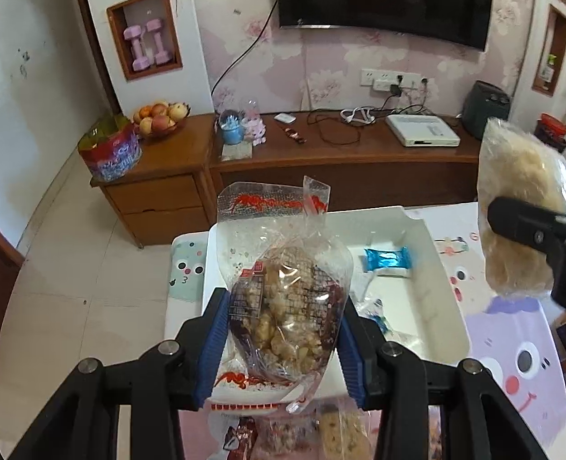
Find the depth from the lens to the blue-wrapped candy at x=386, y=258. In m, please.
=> 0.405 m.
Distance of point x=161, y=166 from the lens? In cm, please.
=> 91.7 cm.
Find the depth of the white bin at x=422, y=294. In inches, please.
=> 14.5 in.
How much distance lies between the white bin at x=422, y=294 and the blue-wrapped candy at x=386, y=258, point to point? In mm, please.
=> 79 mm.
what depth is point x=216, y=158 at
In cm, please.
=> 109.9 cm.
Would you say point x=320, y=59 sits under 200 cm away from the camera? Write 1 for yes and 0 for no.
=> 1
